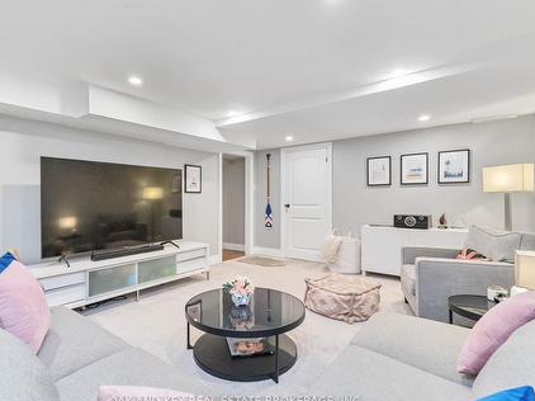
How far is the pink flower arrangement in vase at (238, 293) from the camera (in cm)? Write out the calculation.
Edge pixels: (232, 278), (250, 304)
Actual size ≈ 22.3 cm
Size in pixels = √((250 - 232)² + (304 - 278)²) = 32 px
Focal length ≈ 300 px
Depth = focal length × actual size / size in pixels = 300 × 22.3 / 32 = 209.1 cm
